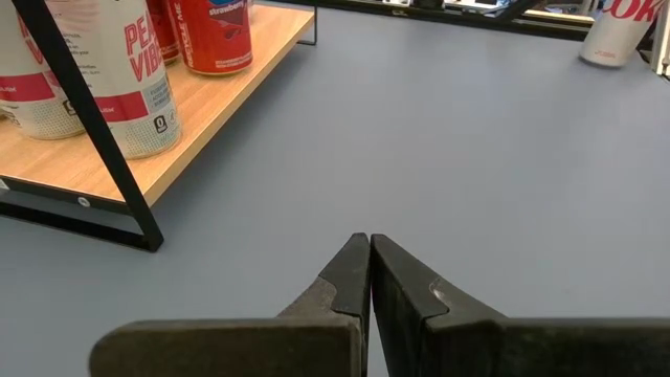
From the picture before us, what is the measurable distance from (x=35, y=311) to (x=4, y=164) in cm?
9.6

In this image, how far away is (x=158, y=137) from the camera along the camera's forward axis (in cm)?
23.0

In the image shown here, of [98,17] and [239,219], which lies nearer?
[98,17]

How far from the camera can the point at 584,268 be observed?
0.787ft

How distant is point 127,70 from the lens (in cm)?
19.6

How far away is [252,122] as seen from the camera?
35.4cm

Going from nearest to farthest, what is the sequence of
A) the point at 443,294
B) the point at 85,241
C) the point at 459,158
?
the point at 443,294, the point at 85,241, the point at 459,158

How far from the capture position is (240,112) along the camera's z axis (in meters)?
0.367

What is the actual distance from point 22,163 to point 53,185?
35mm

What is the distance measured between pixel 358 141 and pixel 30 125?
25.4cm

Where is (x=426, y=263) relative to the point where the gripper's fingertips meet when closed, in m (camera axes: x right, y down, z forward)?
(0.051, 0.030, 0.126)

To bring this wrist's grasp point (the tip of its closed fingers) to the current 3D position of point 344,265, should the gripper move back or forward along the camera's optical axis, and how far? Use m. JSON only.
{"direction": "back", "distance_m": 0.029}

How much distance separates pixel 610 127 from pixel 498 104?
0.422ft

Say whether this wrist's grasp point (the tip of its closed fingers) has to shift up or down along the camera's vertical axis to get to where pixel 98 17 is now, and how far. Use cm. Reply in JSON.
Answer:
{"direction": "up", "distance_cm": 11.1}

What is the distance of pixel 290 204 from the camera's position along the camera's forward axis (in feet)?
0.882

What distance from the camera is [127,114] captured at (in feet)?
0.687

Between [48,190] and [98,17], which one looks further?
[48,190]

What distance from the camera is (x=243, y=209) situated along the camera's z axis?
0.859 feet

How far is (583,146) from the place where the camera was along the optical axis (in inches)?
14.21

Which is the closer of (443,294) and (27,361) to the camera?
(443,294)

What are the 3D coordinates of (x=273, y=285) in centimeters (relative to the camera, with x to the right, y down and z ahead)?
(-4.1, 5.9, 21.5)

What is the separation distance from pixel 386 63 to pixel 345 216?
1.027 ft

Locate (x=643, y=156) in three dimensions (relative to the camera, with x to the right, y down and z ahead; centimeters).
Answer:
(32.1, -3.8, 35.2)

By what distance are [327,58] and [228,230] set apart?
13.26 inches

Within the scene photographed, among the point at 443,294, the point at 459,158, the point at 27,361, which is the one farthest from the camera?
the point at 459,158

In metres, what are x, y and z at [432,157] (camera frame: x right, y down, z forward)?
(0.092, -0.033, 0.328)

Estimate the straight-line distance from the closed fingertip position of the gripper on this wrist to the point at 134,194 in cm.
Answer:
15.5
